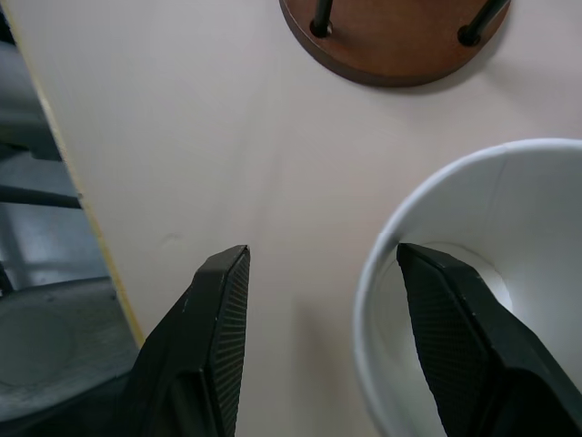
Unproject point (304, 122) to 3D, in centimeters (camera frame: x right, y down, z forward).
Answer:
(0.8, -4.4, 16.1)

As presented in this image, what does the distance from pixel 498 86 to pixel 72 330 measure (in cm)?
32.1

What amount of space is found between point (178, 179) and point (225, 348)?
0.341ft

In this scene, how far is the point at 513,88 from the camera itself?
165mm

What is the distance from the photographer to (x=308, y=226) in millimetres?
154

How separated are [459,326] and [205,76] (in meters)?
0.146

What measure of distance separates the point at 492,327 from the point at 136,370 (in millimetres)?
62

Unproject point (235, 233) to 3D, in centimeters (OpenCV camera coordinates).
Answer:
(-2.2, 0.6, 15.4)

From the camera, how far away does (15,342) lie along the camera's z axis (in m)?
0.246

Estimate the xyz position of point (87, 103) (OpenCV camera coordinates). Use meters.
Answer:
(-0.090, -0.053, 0.161)

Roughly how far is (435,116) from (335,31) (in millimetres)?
59

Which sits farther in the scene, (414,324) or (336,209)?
(336,209)

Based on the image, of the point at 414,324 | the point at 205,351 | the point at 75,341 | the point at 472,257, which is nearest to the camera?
the point at 205,351

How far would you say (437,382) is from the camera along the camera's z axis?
0.076 m

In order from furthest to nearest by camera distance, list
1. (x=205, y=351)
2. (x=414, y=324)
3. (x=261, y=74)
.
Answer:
(x=261, y=74)
(x=414, y=324)
(x=205, y=351)

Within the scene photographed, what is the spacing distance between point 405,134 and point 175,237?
0.111 m

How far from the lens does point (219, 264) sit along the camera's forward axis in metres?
0.082

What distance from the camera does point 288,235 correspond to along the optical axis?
6.05 inches

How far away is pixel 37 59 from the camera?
16.4 centimetres

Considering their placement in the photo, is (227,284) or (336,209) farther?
(336,209)

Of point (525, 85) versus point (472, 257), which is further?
point (525, 85)

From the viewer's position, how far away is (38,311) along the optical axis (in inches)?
10.37

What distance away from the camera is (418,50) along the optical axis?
0.158 m
